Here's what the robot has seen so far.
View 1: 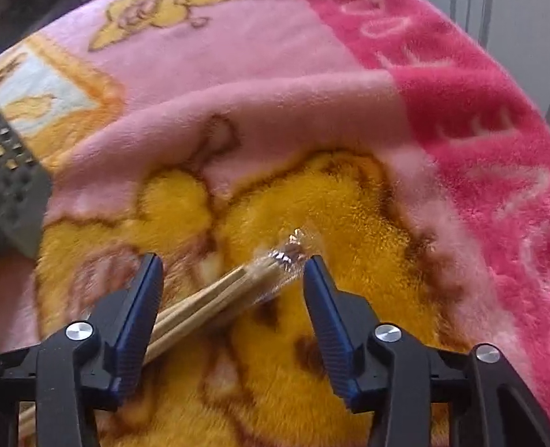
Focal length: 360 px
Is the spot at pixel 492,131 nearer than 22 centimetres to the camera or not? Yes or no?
Yes.

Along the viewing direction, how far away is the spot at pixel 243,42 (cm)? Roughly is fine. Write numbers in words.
Twenty-five centimetres.

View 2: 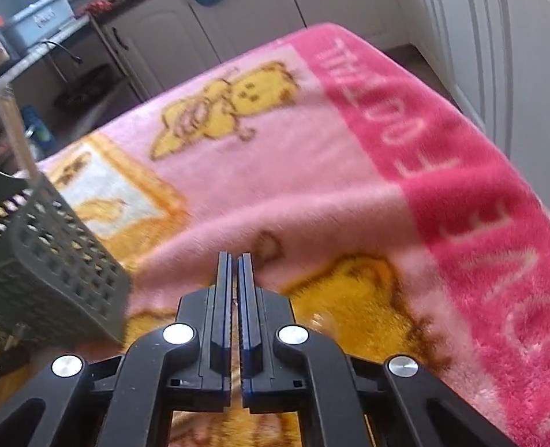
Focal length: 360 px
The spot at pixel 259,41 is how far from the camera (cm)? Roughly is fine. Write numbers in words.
One hundred thirty-four centimetres.

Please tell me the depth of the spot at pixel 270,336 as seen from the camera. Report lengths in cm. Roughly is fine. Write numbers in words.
Nine centimetres.

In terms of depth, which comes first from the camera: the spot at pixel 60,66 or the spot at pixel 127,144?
The spot at pixel 127,144.

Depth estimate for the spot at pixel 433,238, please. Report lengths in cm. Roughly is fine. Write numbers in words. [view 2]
Twenty-one centimetres.

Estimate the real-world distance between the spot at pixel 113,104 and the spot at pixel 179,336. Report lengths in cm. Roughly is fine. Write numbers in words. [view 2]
One hundred fifty-eight centimetres.

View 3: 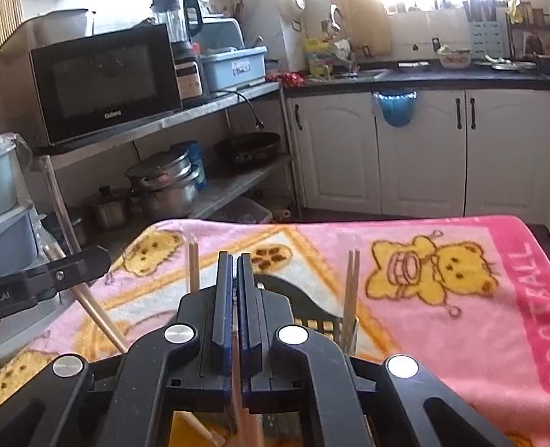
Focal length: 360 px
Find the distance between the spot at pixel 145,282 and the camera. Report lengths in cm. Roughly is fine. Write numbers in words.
Sixty-one centimetres.

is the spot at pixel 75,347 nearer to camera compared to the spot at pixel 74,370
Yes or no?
No.

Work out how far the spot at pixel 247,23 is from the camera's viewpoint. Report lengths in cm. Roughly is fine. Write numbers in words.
One hundred seventy-five centimetres.

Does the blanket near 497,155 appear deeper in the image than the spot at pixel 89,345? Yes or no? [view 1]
Yes.

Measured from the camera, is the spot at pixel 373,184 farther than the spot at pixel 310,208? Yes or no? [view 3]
No.

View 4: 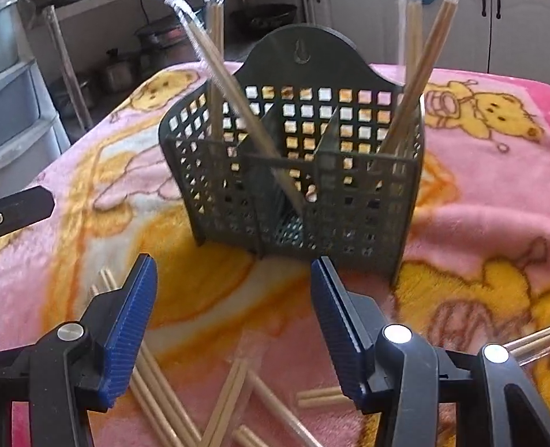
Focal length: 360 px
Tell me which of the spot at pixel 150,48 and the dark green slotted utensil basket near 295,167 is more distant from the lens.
The spot at pixel 150,48.

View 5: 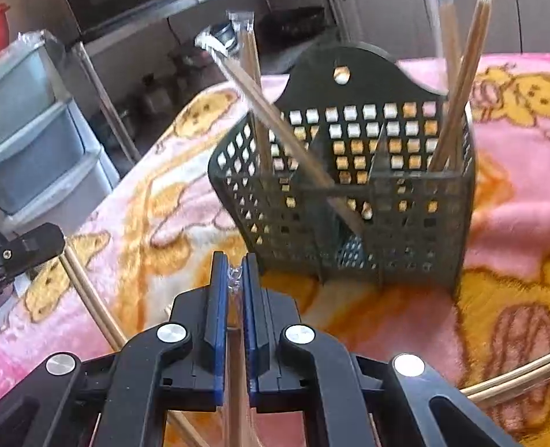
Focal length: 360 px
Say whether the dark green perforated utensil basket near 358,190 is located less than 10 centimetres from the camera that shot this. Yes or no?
No.

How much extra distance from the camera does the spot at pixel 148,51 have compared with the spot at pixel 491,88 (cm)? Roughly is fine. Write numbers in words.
Seventy-four centimetres.

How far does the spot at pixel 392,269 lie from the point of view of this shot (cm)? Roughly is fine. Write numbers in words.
Twenty-five centimetres.

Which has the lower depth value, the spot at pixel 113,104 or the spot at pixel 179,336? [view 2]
The spot at pixel 179,336.

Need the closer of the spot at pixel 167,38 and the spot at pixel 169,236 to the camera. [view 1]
The spot at pixel 169,236.

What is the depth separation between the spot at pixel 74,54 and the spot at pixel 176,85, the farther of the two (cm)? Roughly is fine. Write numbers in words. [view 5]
Forty-four centimetres.

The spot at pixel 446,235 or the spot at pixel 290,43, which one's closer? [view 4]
The spot at pixel 290,43.

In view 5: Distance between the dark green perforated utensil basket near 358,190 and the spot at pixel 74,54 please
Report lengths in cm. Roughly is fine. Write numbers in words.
Seventy-five centimetres.

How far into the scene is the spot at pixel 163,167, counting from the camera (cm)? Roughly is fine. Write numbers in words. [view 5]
Fifty-three centimetres.

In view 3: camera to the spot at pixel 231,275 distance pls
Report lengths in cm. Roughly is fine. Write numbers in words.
Eleven centimetres.

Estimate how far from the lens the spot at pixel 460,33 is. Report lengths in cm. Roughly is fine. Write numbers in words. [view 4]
One hundred fourteen centimetres.

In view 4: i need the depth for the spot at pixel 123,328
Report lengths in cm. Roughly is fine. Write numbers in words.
Nine centimetres.

